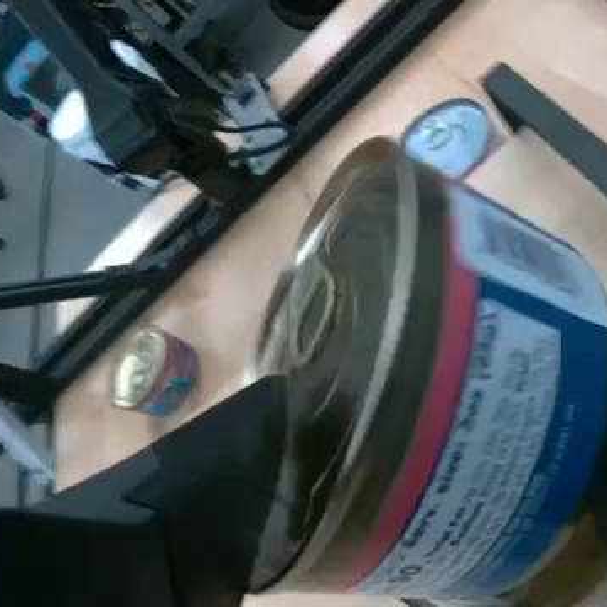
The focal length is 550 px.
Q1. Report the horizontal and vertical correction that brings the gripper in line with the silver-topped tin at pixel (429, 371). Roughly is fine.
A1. left 0 centimeters; up 2 centimeters

